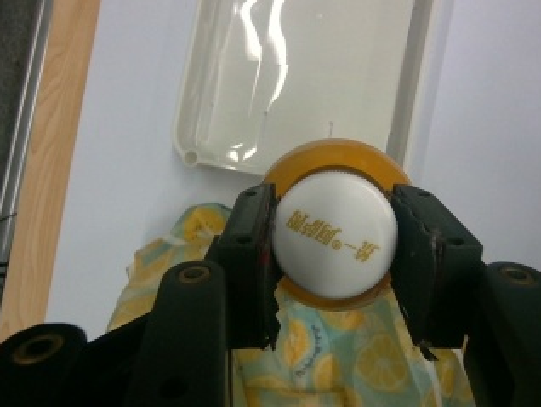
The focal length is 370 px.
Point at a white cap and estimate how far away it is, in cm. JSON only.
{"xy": [335, 223], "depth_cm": 9.0}
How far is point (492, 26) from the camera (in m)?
0.323
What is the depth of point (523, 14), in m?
0.320
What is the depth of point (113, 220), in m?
0.378
